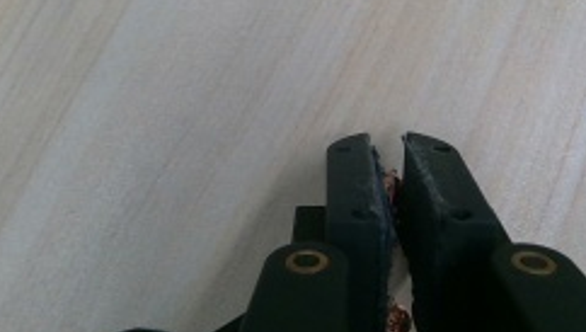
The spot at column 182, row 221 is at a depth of 11.4 centimetres.
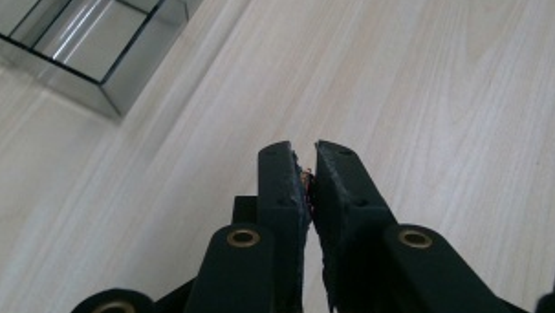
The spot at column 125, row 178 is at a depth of 18.6 centimetres.
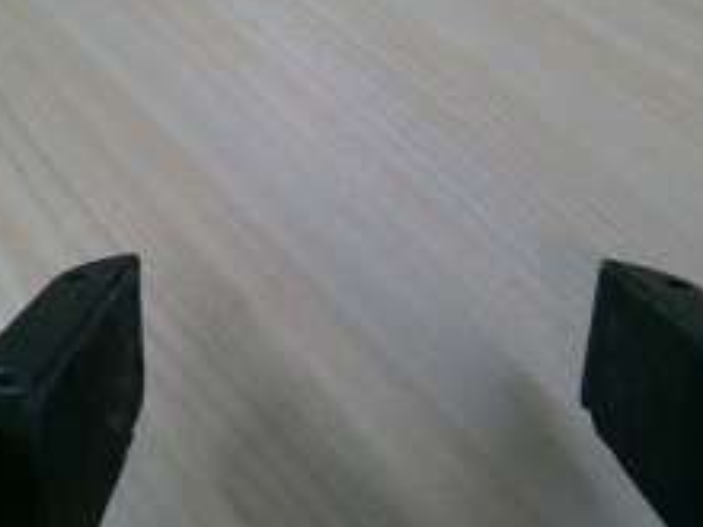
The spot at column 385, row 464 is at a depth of 11.8 centimetres.
